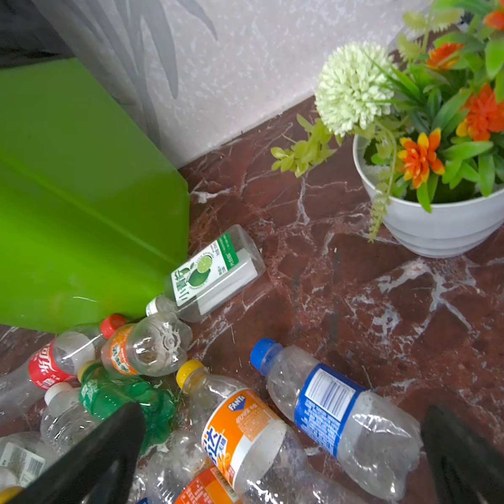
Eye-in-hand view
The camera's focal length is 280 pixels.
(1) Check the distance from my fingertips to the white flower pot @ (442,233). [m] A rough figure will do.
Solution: 0.18 m
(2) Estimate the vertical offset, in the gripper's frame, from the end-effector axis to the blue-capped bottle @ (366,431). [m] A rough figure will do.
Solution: 0.11 m down
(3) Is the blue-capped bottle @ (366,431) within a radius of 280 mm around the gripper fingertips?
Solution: yes
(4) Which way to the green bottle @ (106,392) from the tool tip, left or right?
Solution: left
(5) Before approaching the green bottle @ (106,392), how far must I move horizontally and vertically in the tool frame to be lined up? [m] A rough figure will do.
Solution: 0.18 m left; 0.18 m down
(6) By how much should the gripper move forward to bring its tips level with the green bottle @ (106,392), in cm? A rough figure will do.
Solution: 15 cm
